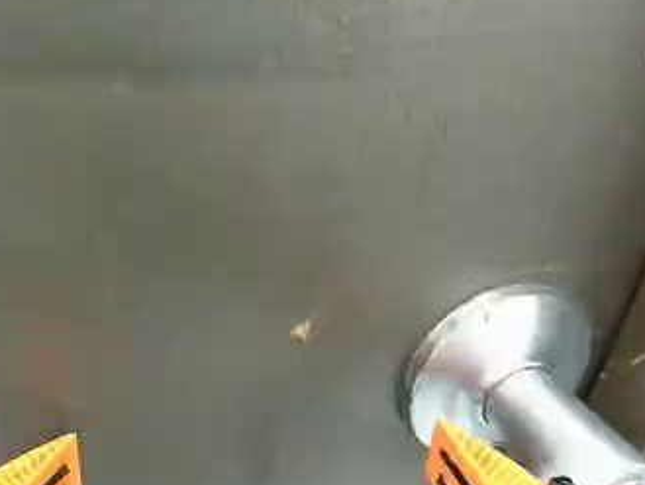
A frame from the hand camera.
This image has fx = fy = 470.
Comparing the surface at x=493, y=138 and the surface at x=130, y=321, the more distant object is the surface at x=493, y=138.
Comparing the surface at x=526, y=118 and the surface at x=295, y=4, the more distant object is the surface at x=526, y=118.
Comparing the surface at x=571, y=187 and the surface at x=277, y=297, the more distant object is the surface at x=571, y=187.
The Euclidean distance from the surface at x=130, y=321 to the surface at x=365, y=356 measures 9.7 centimetres.
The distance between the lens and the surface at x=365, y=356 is 19.6 centimetres.
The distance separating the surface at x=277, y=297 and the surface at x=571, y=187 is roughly 12.0 centimetres.
